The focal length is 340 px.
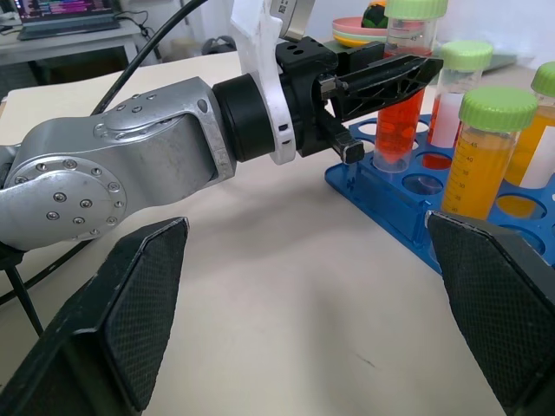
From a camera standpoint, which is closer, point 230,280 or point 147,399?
point 147,399

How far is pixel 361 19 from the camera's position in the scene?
28.88 inches

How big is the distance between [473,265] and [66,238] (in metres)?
0.18

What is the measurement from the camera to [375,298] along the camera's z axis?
21.1 cm

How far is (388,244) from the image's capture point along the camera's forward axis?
251 mm

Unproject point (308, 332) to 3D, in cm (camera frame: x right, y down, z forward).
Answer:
(2.0, 7.1, 19.6)

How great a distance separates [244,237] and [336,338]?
10.6cm

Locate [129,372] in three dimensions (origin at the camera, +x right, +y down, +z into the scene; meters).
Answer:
(-0.027, 0.030, 0.063)

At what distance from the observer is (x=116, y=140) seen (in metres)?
0.16

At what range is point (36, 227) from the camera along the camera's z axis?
16.4cm

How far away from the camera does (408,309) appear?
20.3 centimetres

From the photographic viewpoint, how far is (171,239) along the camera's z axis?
87 millimetres

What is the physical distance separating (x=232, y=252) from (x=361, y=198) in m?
0.12

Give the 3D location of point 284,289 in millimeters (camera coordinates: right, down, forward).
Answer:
(7, 53, 222)

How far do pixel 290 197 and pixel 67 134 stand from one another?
18.1cm

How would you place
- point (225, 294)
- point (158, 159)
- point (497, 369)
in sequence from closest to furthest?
point (497, 369)
point (158, 159)
point (225, 294)

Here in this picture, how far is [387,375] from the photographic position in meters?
0.17

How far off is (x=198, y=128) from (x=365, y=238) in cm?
14.9

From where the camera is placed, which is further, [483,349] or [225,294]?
[225,294]

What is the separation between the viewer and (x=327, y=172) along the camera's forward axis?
32.3cm

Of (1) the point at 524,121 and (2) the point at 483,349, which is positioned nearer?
(2) the point at 483,349

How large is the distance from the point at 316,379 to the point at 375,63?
176mm

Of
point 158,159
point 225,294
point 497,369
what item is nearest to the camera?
point 497,369
